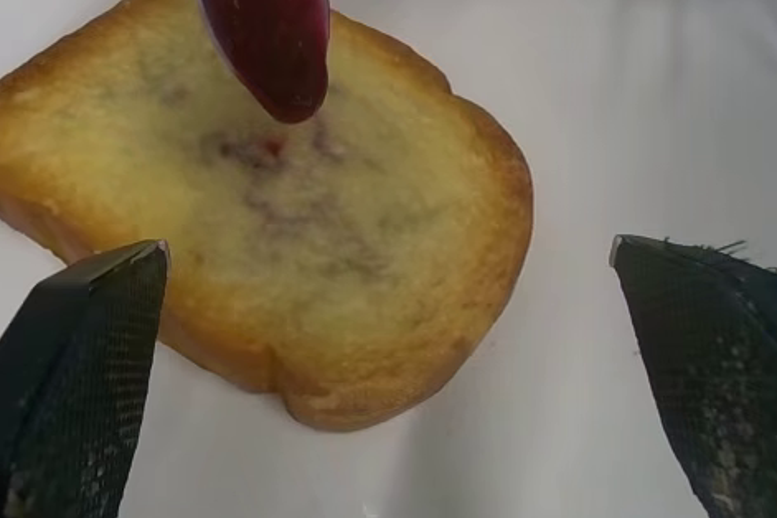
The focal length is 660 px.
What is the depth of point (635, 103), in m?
0.23
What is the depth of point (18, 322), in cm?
7.2
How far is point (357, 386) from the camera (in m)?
0.14
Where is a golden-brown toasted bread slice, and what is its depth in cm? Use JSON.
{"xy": [348, 243], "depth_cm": 15.7}
